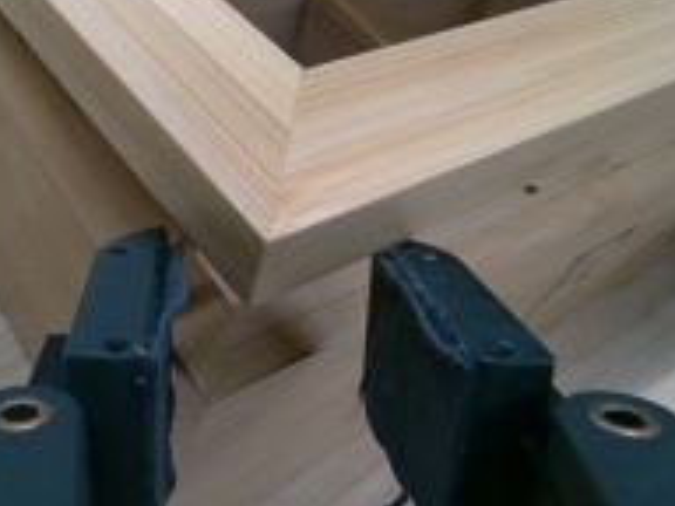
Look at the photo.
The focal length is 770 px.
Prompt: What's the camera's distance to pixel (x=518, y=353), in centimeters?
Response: 7.7 centimeters.

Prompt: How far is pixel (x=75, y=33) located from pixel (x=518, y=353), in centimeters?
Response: 6.8 centimeters.

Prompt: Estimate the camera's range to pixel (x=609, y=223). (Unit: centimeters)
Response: 18.9 centimeters.

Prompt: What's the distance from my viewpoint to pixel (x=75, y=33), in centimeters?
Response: 9.8 centimeters.

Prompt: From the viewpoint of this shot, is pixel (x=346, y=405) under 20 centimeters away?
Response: Yes.

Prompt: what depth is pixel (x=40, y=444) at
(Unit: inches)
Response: 2.4 inches.

